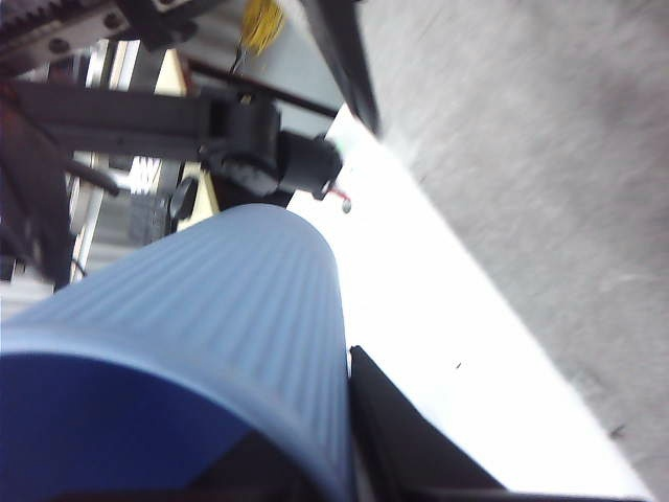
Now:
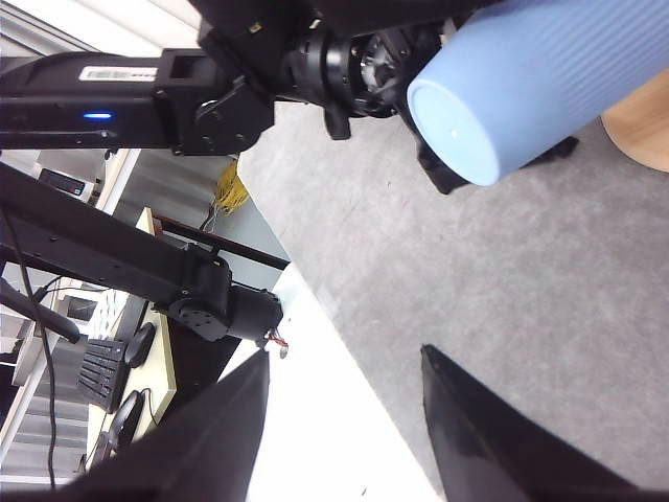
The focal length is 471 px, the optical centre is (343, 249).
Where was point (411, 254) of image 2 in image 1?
[530, 75]
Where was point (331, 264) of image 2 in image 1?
[406, 97]
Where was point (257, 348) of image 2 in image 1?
[315, 201]
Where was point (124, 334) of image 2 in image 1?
[166, 186]
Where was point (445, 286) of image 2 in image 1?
[587, 116]
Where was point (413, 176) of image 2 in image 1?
out of view
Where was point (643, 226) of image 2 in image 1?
out of view
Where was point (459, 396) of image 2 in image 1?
on the gripper
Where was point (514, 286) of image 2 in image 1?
out of view
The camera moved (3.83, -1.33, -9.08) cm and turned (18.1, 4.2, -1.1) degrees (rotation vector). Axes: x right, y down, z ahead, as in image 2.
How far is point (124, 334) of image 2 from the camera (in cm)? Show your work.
Same point in image 1: (166, 186)
Lens distortion: small
Corrected for the turn = (166, 186) rotated by (-18.1, -4.2, 1.1) degrees = (124, 333)
Disparity in y = 333 - 334 = -1 px, too small to triangulate
Depth ≈ 102.7 cm
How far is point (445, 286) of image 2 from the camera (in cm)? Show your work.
Same point in image 1: (587, 116)
Lens distortion: small
Corrected for the turn = (587, 116) rotated by (-18.1, -4.2, 1.1) degrees = (538, 274)
Disparity in x = 538 - 445 = 93 px
Pixels from centre = 538 - 343 = 195 px
Depth = (focal length × move right - pixels from centre × move ahead) / disparity = (471 × 3.83 - 195 × (-9.08)) / 93 = (1803.93 - (-1770.6)) / 93 = 3574.53 / 93 = 38.4 cm
